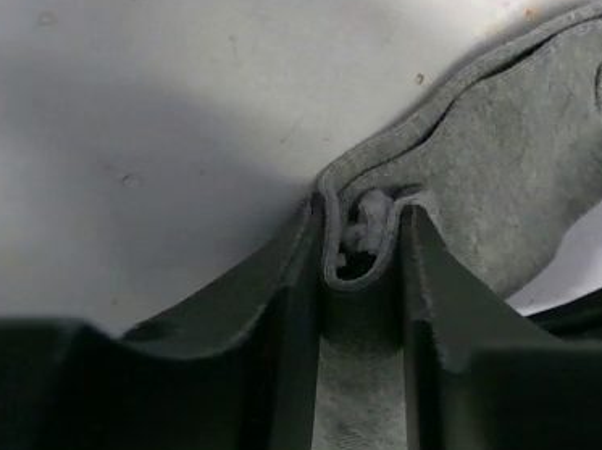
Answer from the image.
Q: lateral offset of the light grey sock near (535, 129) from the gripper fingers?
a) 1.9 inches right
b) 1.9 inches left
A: a
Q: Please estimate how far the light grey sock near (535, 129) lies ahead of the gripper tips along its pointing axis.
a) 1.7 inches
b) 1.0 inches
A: a
